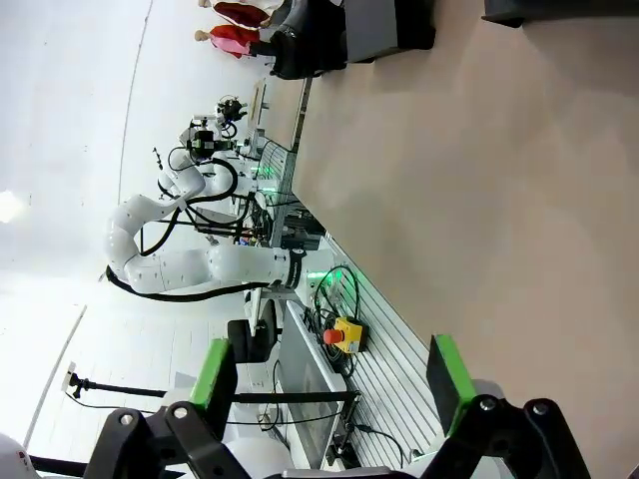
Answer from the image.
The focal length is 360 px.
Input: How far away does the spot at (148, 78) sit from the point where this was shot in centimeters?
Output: 367
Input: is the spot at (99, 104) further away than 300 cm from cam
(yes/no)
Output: yes
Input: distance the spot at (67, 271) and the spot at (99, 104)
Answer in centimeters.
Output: 212
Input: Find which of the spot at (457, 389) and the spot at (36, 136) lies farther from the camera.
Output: spot at (36, 136)
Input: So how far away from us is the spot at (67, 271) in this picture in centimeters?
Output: 380
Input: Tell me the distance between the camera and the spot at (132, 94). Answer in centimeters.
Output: 365
